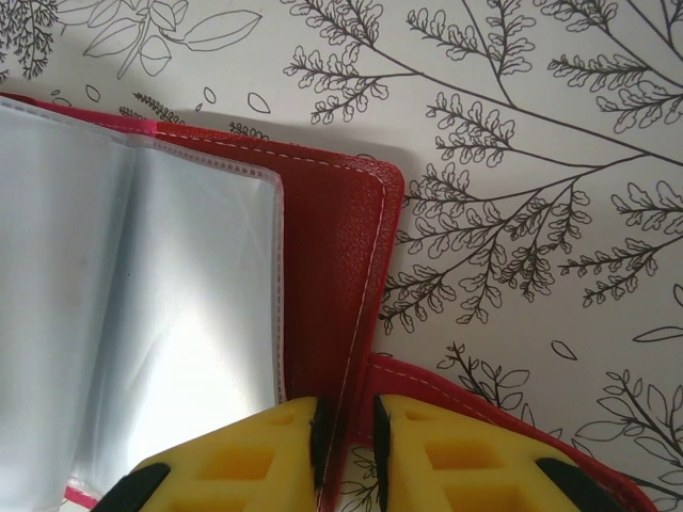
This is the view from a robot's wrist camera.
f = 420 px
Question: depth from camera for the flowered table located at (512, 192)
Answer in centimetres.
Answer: 8.6 centimetres.

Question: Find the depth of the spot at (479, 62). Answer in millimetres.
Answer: Looks like 87 millimetres.

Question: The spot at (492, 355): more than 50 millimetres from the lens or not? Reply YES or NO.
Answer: YES

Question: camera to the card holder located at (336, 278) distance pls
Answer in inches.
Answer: That's 3.7 inches.

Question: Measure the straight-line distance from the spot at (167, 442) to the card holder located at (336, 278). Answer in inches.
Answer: Estimated: 2.3 inches.

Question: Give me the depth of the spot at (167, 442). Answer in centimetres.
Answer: Its depth is about 10.0 centimetres.

